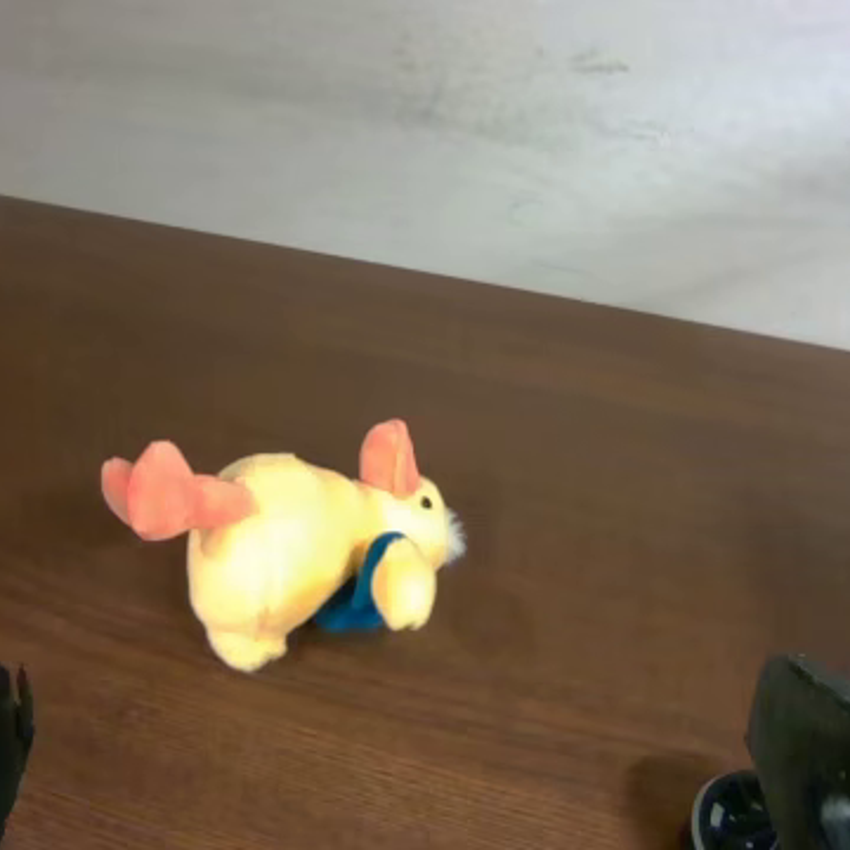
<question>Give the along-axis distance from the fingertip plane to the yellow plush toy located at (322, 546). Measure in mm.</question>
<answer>Around 161 mm to go.</answer>
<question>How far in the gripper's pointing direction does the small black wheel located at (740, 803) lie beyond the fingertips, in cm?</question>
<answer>Looks like 9 cm.</answer>
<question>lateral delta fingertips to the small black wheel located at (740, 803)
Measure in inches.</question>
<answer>4 in to the right, roughly.</answer>
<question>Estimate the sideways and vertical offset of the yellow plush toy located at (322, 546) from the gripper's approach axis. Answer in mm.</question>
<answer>To line the gripper up with the yellow plush toy located at (322, 546) in its own frame, it should move 27 mm to the left and 90 mm down.</answer>
